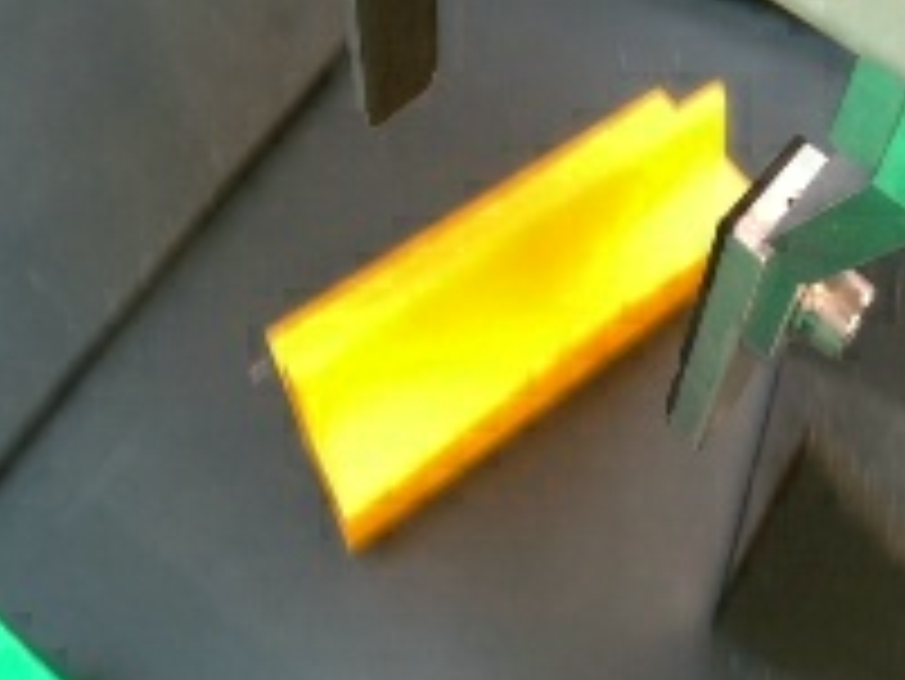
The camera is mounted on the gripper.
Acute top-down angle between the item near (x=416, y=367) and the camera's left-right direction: 31°
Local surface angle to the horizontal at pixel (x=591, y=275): 17°
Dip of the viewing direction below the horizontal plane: 52°
